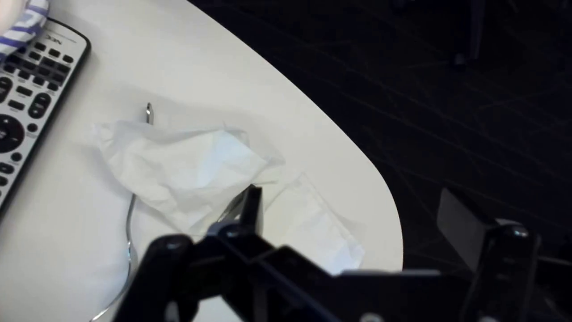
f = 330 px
Distance (the point at [158, 205], the point at [411, 103]) (mm) = 1424
distance from the point at [251, 28] to the point at [278, 111] (mm) = 974
the point at [411, 103] z-depth (mm) = 1504
the point at [95, 282] to the point at [518, 172] straight line (mm) = 2045
